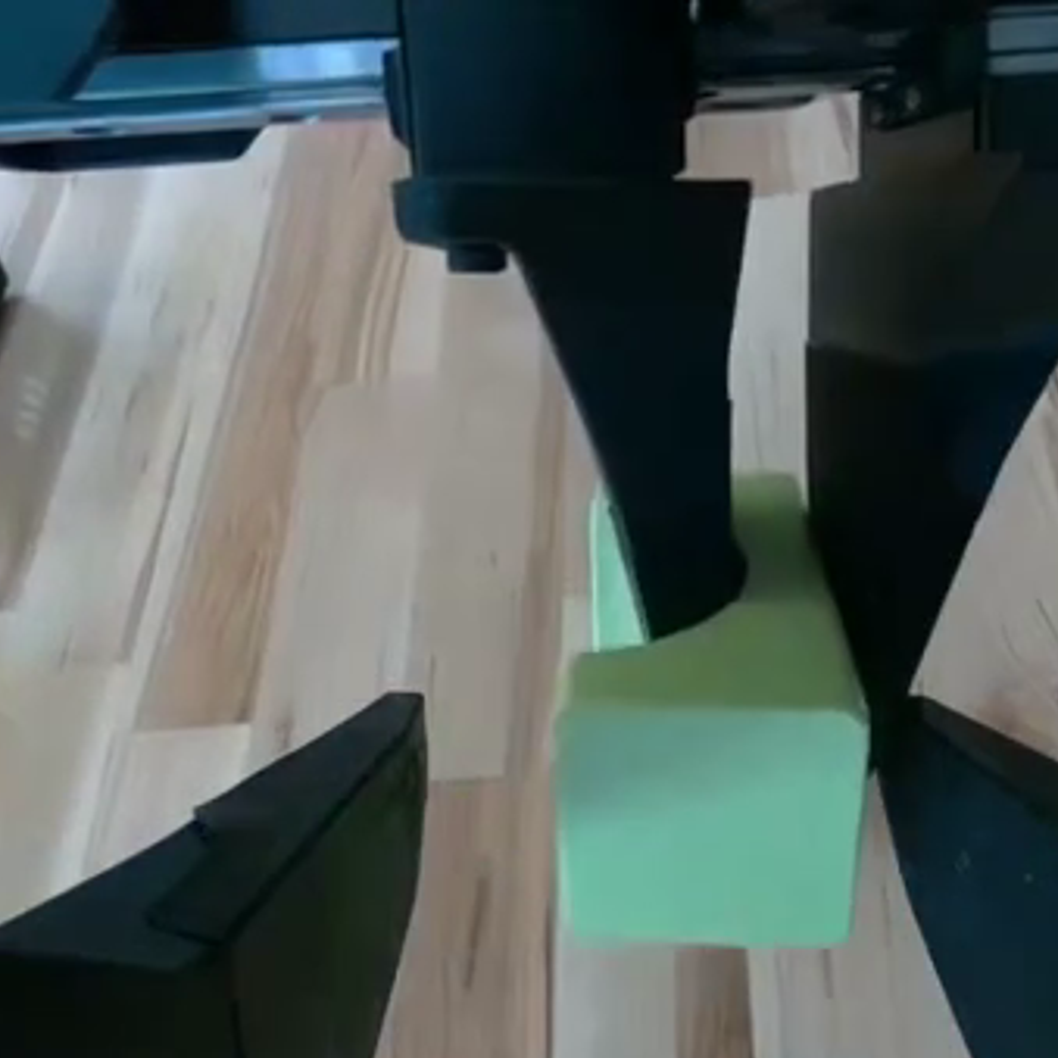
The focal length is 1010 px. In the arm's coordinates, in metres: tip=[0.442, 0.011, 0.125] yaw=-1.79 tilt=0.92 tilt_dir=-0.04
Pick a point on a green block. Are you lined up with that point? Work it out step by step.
Green block: pixel (716, 794)
Going straight down, the gripper lands at: (675, 746)
Error right in the image ~ 0.005 m
Error up in the image ~ -0.007 m
Image right, in the arm's axes = (cos(yaw), sin(yaw)) = (cos(-1.79), sin(-1.79)) = (-0.217, -0.976)
Image up, in the arm's axes = (-sin(yaw), cos(yaw)) = (0.976, -0.217)
Move = error right * image right + error up * image up = 0.005 * (-0.217, -0.976) + (-0.007) * (0.976, -0.217) = (-0.008, -0.003) m
New position = tip + move = (0.442, 0.011) + (-0.008, -0.003) = (0.434, 0.008) m
Distance to move = sqrt((-0.008)**2 + (-0.003)**2) = 0.009 m
Lined up (within 0.02 m)? 0.009 < 0.02, so yes
